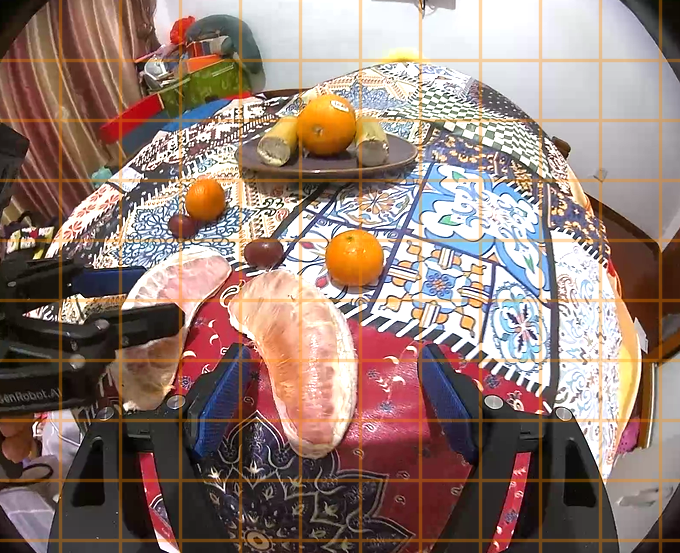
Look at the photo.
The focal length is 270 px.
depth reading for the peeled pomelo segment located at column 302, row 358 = 114 millimetres
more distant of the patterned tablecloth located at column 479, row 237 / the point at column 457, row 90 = The point at column 457, row 90
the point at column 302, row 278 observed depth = 137 millimetres
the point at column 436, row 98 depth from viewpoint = 404 millimetres
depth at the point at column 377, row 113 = 355 millimetres
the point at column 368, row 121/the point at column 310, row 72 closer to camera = The point at column 368, row 121
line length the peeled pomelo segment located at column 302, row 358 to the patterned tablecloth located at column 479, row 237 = 149 millimetres
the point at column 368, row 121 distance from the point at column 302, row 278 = 221 millimetres
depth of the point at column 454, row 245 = 171 millimetres
